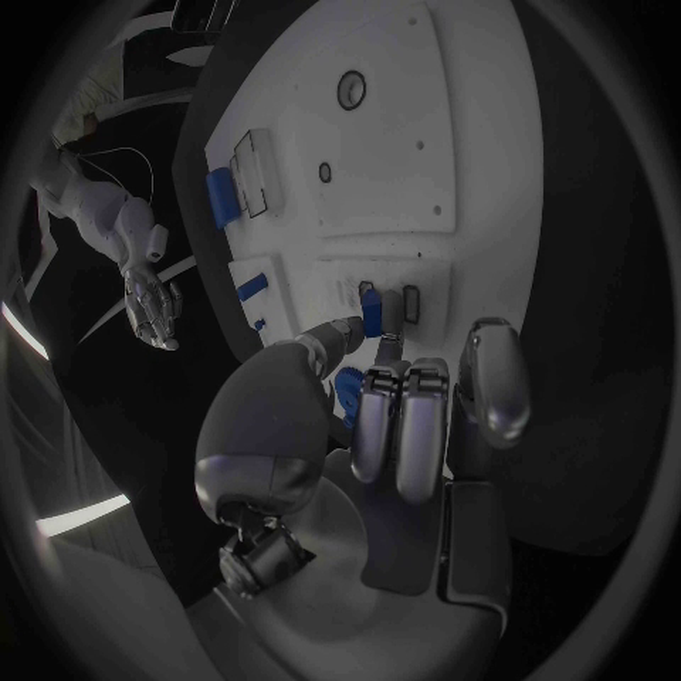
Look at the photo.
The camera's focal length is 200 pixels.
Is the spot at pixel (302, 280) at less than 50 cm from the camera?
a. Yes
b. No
a.
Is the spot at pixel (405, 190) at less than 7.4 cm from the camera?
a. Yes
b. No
b.
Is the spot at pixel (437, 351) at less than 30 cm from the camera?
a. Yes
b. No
a.
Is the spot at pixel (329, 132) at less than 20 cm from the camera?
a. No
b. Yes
b.
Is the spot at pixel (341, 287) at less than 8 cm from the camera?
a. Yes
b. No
b.
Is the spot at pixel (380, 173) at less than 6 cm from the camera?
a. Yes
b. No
b.
